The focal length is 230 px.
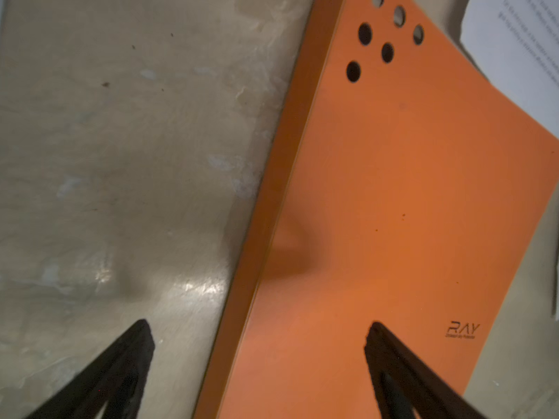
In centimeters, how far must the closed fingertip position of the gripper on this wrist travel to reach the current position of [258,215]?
5.1

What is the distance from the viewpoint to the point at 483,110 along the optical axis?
150 mm

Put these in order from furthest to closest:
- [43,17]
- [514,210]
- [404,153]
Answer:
[514,210], [404,153], [43,17]

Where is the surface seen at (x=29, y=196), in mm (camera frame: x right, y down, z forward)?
(-99, -5, 86)

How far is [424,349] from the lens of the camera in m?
0.178

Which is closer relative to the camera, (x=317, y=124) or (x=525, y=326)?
(x=317, y=124)

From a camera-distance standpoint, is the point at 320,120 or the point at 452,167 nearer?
the point at 320,120

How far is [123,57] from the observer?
88mm

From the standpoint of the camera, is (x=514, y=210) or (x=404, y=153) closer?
(x=404, y=153)

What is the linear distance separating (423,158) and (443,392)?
0.107m

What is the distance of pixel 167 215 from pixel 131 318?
0.167 feet

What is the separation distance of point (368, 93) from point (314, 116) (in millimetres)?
31

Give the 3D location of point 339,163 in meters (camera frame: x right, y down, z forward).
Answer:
(0.028, -0.021, 0.113)

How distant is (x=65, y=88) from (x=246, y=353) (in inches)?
5.20

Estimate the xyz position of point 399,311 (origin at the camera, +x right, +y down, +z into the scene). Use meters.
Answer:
(0.077, 0.061, 0.156)

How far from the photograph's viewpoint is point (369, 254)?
0.134 meters

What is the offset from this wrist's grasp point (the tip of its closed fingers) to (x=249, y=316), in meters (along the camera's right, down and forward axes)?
(-0.008, -0.001, 0.018)

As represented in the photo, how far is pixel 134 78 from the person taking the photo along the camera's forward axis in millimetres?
91

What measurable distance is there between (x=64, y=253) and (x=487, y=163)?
0.243 meters

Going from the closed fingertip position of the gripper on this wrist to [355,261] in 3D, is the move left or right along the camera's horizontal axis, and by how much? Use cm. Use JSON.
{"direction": "right", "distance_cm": 4.8}

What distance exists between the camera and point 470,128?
148 millimetres

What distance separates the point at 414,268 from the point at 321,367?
3.18 inches

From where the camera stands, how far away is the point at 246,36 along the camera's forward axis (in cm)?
10.3

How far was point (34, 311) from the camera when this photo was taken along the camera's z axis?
0.095 metres

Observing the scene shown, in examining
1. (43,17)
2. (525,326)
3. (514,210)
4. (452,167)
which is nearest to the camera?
(43,17)

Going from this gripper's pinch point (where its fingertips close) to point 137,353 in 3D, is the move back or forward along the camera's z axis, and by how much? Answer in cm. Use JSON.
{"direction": "back", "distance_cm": 2.1}

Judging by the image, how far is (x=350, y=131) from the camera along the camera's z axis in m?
0.112
